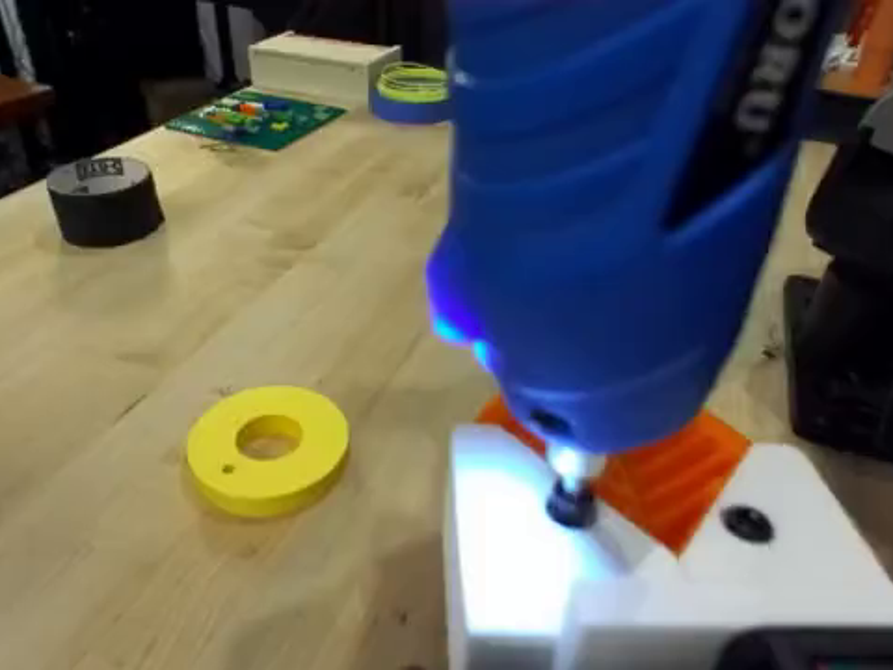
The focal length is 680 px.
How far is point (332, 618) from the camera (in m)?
0.310
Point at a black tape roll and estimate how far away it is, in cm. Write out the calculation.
Position in the image: (101, 188)
Edges: (57, 215), (155, 186)
Size in the image = √((155 − 57)² + (215 − 186)²) = 102 px
True size ≈ 8.3 cm
Depth = focal length × true size / size in the image = 680 × 8.3 / 102 = 55.3 cm
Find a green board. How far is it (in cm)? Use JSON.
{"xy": [287, 120], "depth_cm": 85.7}
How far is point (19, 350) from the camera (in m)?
0.467
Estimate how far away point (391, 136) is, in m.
0.828
